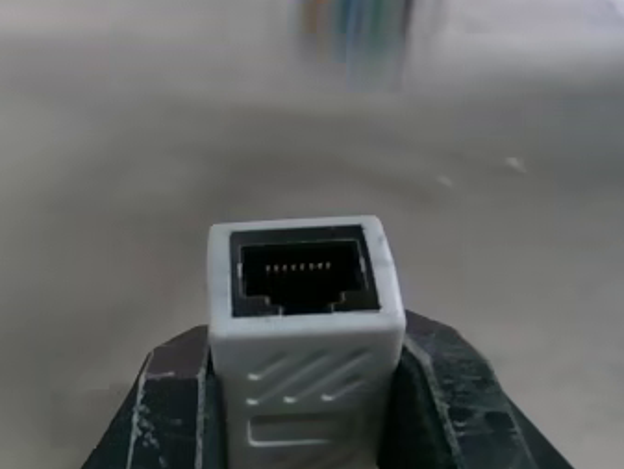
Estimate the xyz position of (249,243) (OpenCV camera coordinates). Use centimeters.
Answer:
(-0.7, 0.1, 8.6)

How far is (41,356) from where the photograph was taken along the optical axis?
10.9cm

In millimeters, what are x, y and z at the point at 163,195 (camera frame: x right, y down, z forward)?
(-29, -8, 145)

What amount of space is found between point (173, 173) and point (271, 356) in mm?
81

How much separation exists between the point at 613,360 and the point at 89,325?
8.6cm

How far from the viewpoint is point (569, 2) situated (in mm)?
277

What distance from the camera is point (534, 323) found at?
0.13 meters

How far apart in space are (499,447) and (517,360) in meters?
0.06

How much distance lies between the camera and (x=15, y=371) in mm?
106

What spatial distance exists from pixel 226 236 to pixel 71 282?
49 mm

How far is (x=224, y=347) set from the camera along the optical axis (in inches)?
3.03

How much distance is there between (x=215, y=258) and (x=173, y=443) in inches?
0.99

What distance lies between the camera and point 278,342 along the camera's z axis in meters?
0.08

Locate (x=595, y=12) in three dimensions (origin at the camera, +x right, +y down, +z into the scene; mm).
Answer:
(97, -76, 271)

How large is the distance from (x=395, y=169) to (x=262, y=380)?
9.1cm

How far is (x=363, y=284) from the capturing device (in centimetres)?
8.4

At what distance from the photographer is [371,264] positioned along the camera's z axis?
8.4cm

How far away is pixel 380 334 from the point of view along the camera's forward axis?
3.08 inches
